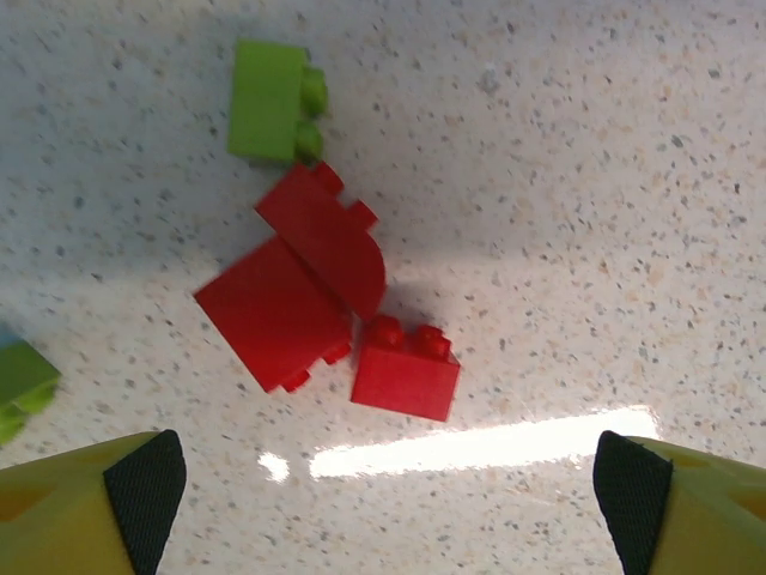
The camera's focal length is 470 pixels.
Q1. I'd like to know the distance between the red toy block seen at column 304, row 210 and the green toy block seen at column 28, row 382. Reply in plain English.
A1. roughly 0.113 meters

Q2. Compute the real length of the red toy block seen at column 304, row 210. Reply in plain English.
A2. Best guess, 0.043 meters.

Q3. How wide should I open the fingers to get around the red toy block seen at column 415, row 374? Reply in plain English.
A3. roughly 0.031 meters

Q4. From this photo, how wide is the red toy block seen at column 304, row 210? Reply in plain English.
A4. Best guess: 0.025 meters.

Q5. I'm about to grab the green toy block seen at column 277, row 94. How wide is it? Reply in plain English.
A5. roughly 0.028 meters

